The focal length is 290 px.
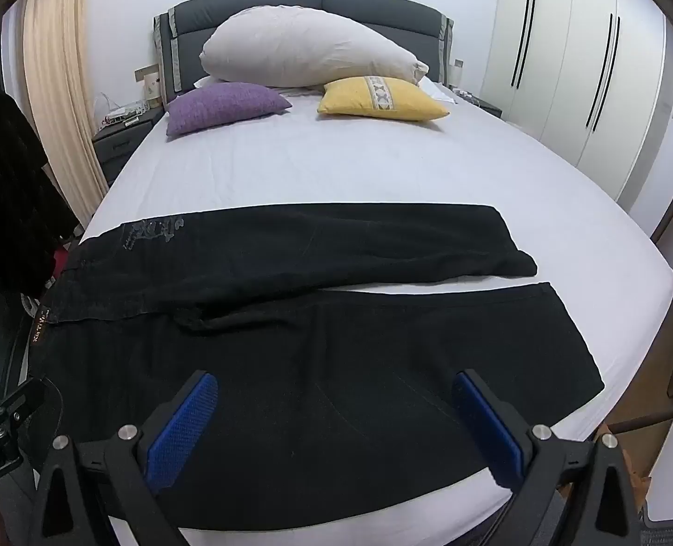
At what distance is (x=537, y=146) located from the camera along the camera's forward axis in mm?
1000

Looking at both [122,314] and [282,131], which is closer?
[122,314]

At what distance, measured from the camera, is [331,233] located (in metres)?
0.441

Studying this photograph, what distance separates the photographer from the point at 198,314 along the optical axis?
32.4cm

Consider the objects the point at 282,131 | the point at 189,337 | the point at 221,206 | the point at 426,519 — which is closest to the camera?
the point at 426,519

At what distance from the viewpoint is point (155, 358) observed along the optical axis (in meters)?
0.277

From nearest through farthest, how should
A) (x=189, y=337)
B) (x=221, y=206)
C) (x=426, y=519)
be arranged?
1. (x=426, y=519)
2. (x=189, y=337)
3. (x=221, y=206)

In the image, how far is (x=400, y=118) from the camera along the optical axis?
35.37 inches

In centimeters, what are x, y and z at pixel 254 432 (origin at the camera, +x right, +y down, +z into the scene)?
(-7.8, 15.2, 23.6)

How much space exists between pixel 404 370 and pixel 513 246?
347 millimetres

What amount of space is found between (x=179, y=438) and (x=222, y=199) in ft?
1.701

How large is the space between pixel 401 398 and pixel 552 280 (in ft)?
1.217

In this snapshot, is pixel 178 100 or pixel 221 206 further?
pixel 178 100

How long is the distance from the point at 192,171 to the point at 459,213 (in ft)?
1.991

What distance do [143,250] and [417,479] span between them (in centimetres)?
47.6

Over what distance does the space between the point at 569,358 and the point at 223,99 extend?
1163 mm

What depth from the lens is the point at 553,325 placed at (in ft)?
1.112

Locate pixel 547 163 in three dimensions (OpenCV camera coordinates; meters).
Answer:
(0.852, -0.453, 0.868)

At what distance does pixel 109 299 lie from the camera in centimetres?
31.5

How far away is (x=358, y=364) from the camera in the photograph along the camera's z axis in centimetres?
30.0

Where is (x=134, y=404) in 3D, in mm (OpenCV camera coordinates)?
(-220, 141, 231)

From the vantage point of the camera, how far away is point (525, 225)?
0.524 m

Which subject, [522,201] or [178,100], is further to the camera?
[178,100]
